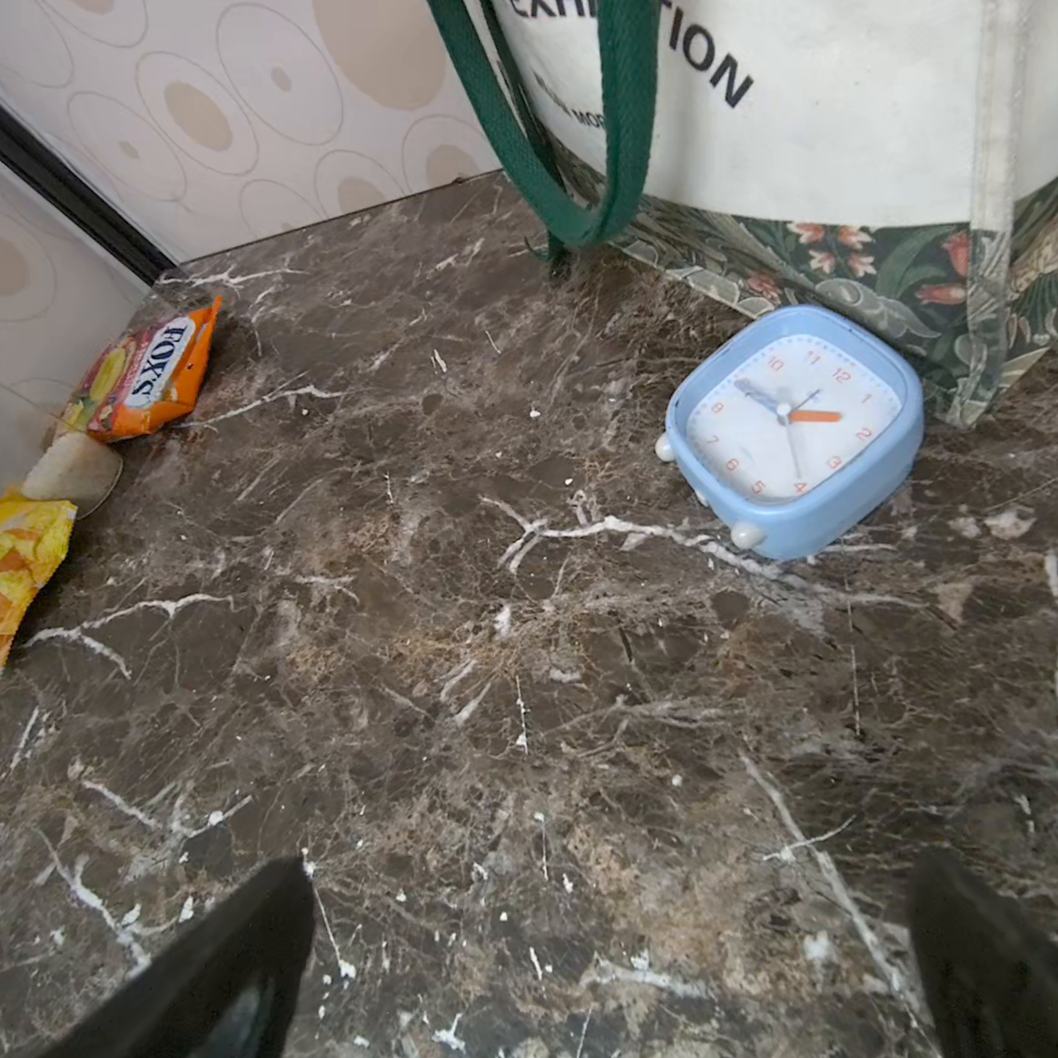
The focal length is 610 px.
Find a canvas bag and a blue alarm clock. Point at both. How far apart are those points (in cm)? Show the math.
Canvas bag: pixel (911, 164), depth ≈ 18.9 cm
Blue alarm clock: pixel (795, 418), depth ≈ 25.4 cm
Difference in the image plane ≈ 6.3 cm
Depth difference = 25.4 − 18.9 = 6.5 cm
Distance = √(difference in the image plane² + depth difference²) = √(6.3² + 6.5²) = 9.1 cm
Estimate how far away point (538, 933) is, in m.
0.23
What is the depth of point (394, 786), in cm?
28.7
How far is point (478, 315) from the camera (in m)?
0.43
